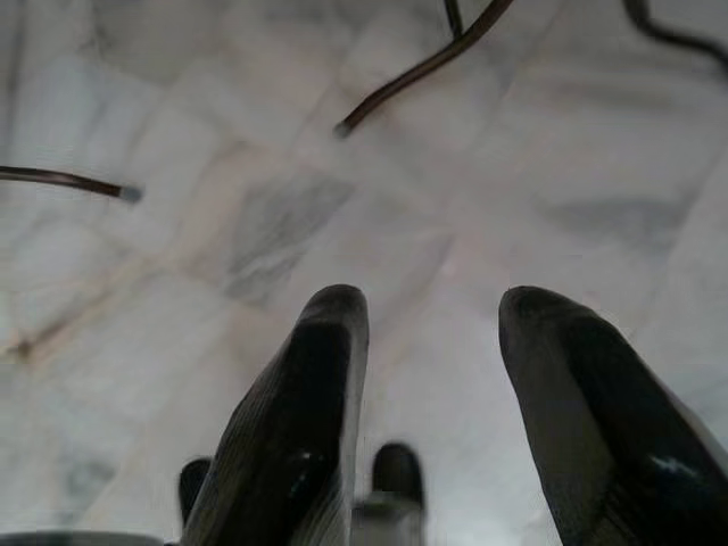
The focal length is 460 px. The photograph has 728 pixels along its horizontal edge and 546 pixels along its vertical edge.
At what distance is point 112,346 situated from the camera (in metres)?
0.736

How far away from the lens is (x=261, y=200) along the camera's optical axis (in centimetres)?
78.4

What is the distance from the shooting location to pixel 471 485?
608 millimetres

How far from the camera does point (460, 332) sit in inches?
26.21

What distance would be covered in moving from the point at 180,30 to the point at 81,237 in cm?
45.0

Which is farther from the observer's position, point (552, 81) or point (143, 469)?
point (552, 81)

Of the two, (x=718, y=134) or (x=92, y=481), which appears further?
(x=718, y=134)

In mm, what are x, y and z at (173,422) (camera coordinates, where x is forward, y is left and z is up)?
(682, 289, -232)

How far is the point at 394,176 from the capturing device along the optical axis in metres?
0.765

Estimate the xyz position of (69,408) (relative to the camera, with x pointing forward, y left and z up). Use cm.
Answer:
(71.0, 46.4, -22.1)

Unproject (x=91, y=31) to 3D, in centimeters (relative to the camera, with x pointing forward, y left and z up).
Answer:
(92.3, 55.9, 48.1)

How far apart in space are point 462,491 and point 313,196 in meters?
0.500

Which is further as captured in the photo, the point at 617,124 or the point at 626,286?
the point at 617,124

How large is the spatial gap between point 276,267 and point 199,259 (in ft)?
0.459

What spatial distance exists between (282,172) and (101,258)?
13.87 inches

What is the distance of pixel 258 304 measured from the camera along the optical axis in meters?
0.716

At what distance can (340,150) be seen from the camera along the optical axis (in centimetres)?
79.6

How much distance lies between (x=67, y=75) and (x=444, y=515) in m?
1.038

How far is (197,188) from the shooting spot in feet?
2.663

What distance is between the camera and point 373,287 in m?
0.700
